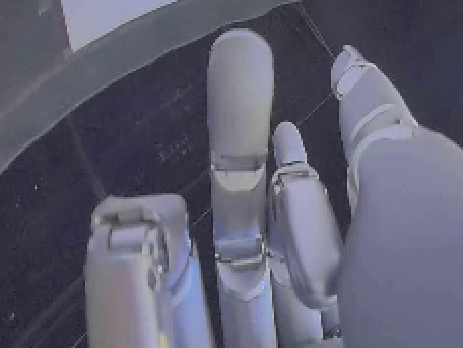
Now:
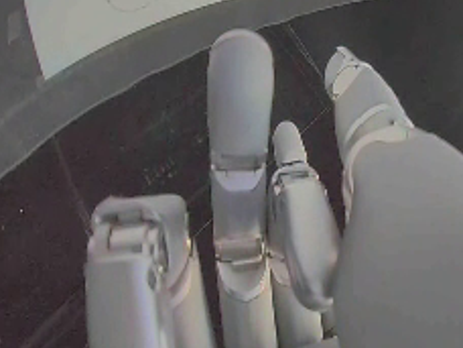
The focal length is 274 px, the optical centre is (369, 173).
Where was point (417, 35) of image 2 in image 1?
[428, 17]
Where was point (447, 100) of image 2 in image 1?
[457, 82]
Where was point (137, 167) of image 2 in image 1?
[150, 144]
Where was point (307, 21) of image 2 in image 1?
[319, 1]
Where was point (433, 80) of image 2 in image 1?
[444, 62]
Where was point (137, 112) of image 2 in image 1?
[150, 90]
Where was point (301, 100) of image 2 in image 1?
[311, 81]
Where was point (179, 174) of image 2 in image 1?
[193, 149]
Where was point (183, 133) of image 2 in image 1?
[197, 110]
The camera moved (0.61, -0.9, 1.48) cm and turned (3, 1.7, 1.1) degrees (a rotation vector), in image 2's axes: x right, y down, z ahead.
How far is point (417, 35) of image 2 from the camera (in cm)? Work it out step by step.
Same point in image 1: (428, 17)
Lens distortion: too large to triangulate
Estimated depth ≈ 92.1 cm
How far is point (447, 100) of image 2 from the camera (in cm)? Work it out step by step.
Same point in image 1: (457, 82)
Lens distortion: too large to triangulate
Estimated depth ≈ 100.0 cm
